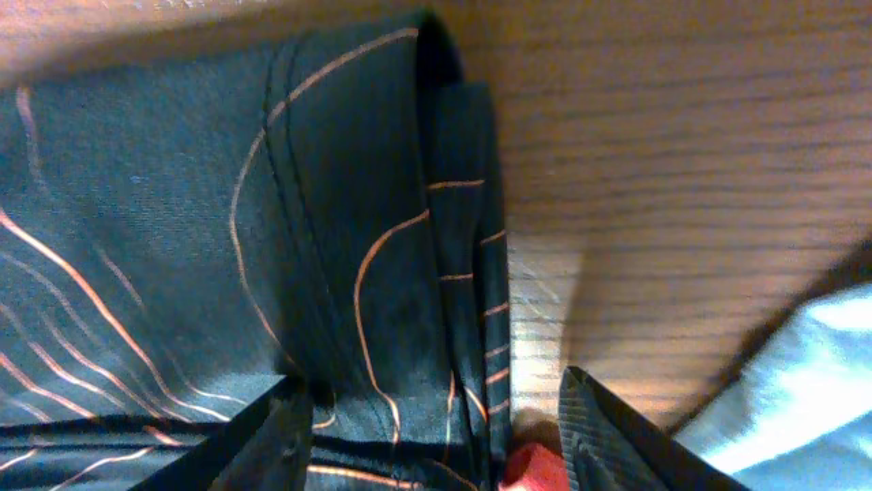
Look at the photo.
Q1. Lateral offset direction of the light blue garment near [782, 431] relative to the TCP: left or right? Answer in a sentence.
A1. Relative to the end effector, the light blue garment falls on the right.

